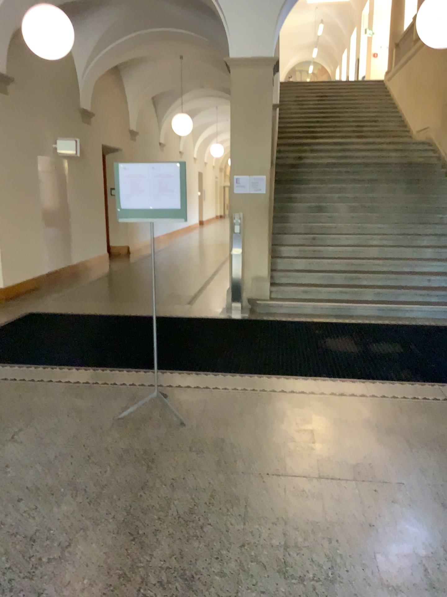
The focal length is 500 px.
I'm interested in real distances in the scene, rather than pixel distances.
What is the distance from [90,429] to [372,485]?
1.84 m

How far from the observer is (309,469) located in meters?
2.92

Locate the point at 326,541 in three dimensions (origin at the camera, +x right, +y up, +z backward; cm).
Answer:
(48, -116, -232)

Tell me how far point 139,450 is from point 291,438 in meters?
0.98

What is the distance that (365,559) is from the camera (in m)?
2.21

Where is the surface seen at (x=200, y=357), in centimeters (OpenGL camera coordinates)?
(-21, -61, -473)

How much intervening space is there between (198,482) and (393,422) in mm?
1520

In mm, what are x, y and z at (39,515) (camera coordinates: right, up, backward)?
(-911, -1111, -2482)

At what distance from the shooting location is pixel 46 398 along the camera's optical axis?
3.88m

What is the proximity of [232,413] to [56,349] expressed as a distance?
6.89 ft

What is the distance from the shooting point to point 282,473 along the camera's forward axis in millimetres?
2871

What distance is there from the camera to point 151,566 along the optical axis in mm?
2162

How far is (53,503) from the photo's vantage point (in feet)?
8.44

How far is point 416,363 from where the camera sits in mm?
4590

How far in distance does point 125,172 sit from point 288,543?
7.94ft

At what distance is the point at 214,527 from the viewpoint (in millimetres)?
2410

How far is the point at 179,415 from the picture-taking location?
3609mm
